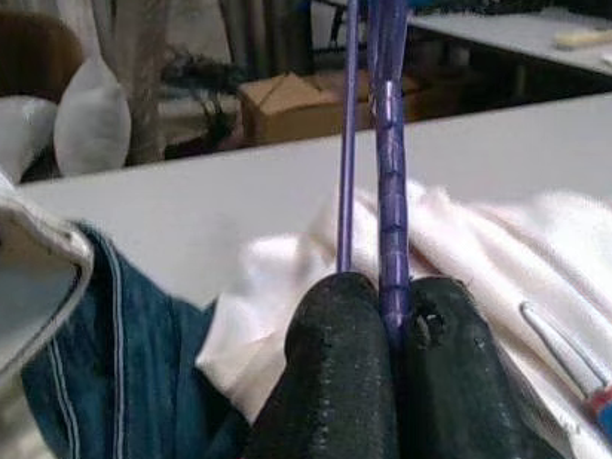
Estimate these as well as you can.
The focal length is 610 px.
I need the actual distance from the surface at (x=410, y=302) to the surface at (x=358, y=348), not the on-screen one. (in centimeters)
~1.6 centimeters
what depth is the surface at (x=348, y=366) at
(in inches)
About 2.6 inches.
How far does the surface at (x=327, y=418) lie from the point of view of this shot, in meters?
Estimated at 0.061 meters.
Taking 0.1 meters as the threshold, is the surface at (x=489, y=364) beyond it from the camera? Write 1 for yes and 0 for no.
0
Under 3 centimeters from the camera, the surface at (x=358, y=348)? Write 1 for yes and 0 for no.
0
